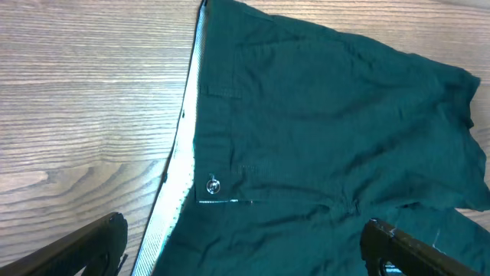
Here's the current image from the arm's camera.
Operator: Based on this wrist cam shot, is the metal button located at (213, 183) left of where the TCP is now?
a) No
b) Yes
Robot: b
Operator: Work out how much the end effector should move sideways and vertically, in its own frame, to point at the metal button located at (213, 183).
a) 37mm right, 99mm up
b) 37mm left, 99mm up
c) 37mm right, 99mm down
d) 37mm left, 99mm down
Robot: d
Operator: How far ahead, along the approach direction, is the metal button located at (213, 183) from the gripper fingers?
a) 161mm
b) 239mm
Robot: a
